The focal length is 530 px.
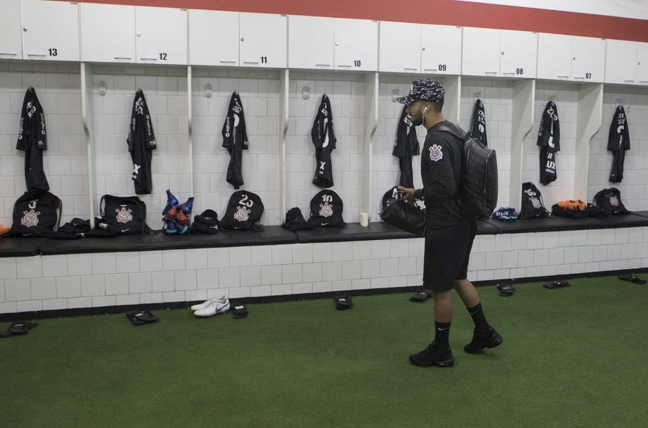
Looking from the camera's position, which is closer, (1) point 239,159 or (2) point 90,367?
(2) point 90,367

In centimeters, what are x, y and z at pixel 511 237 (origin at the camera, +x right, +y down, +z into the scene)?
(160, 20, 456)

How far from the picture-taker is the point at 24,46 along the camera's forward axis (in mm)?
3793

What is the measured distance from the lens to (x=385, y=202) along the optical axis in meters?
4.88

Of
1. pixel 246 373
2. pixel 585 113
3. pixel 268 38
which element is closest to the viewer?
pixel 246 373

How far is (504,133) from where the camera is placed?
5.14 m

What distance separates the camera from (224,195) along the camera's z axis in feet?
15.0

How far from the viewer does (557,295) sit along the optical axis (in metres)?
4.26

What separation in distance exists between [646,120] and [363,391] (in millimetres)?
4744

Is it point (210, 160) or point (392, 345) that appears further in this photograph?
point (210, 160)

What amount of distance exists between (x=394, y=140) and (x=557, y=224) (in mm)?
1614

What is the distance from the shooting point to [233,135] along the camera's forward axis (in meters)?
4.41

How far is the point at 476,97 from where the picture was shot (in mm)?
5027

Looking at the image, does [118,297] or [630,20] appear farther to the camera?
[630,20]

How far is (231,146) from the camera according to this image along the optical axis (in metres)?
4.41

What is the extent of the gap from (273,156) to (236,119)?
18.2 inches

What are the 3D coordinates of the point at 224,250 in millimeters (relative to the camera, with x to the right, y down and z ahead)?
(-739, 273, 3953)

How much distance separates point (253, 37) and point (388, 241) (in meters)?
1.91

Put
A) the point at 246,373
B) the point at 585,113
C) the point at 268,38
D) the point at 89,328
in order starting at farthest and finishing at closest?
the point at 585,113, the point at 268,38, the point at 89,328, the point at 246,373

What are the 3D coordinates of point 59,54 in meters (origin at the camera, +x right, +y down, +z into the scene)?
(-1.91, -1.15, 3.85)

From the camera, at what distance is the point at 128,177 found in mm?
4375

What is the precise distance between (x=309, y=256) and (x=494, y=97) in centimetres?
245

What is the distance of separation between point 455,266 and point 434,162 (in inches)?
21.6
